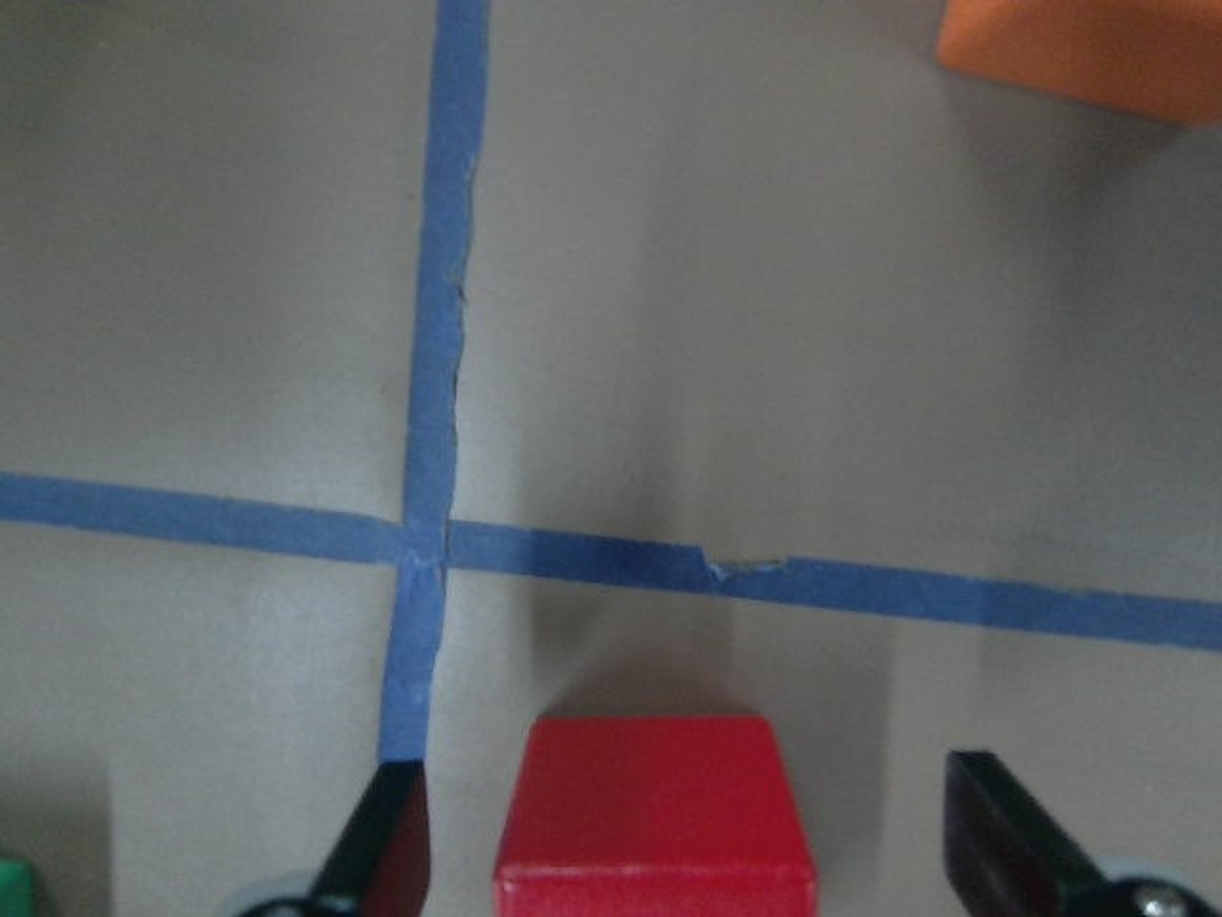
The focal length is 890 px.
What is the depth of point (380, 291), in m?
0.165
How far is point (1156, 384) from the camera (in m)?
0.164
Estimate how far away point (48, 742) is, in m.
0.184
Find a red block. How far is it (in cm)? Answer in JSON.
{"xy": [655, 816], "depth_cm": 14.8}
